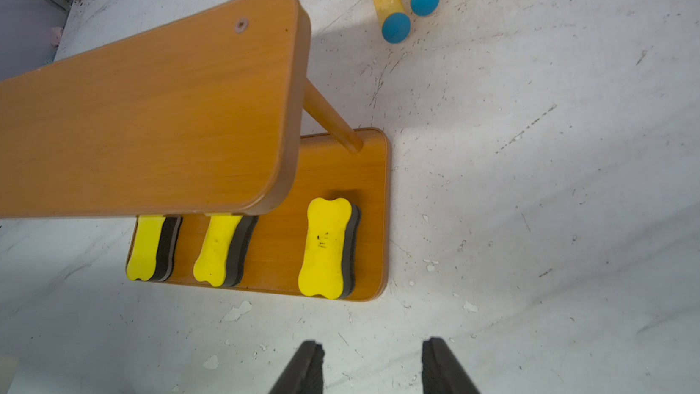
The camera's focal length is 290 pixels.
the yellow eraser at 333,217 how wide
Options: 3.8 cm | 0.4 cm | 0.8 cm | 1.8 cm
3.8 cm
